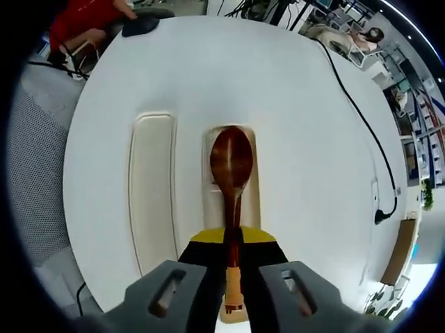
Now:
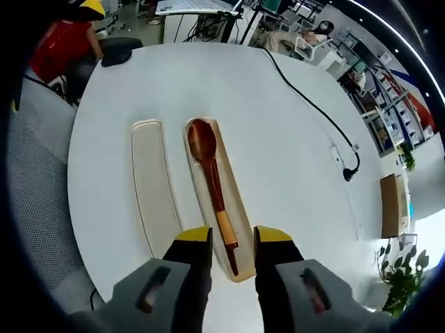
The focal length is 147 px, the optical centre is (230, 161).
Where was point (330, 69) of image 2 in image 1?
[376, 79]
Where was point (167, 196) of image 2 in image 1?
[167, 221]
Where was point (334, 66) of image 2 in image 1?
[380, 77]
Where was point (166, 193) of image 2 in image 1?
[166, 217]
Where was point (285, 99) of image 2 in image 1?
[339, 111]
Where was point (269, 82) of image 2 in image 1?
[324, 85]
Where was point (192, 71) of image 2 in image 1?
[231, 52]
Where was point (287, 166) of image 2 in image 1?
[325, 203]
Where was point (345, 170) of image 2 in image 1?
[378, 211]
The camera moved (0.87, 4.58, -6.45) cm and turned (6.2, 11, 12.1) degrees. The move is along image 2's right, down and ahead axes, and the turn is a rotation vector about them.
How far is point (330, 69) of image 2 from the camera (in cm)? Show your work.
In image 1: (376, 79)
Lens distortion: too large to triangulate
Depth by eye: about 255.3 cm
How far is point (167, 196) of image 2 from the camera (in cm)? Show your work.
In image 1: (167, 221)
Lens distortion: too large to triangulate
Depth by eye: about 18.1 cm
